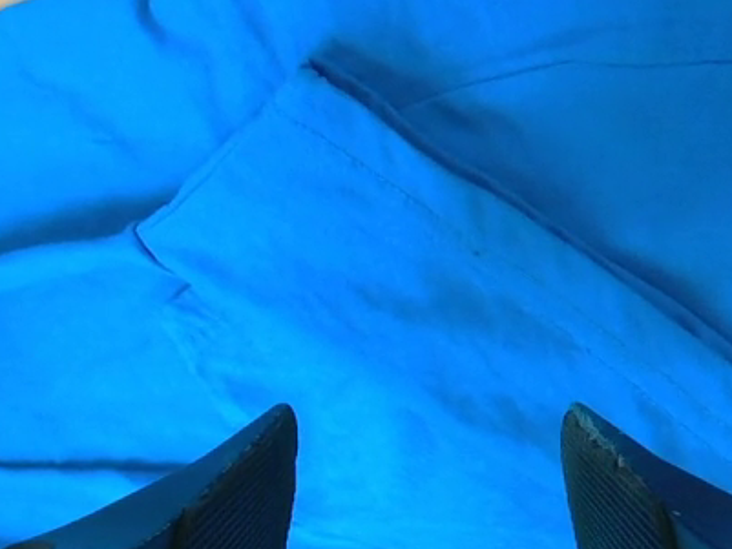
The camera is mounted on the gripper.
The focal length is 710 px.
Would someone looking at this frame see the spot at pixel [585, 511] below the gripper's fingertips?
yes

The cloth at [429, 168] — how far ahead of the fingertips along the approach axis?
53 mm

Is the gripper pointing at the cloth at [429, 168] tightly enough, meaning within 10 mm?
no

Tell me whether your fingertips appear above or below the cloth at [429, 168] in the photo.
below

